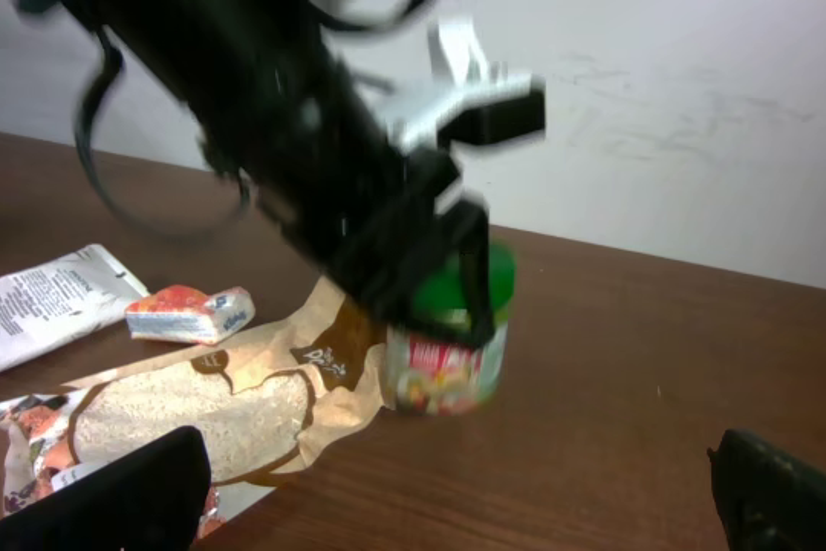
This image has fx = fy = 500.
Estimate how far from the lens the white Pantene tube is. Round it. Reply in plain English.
The white Pantene tube has a depth from the camera of 34 cm.
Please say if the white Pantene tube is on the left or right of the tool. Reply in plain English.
Aligning the TCP with the white Pantene tube requires a shift to the left.
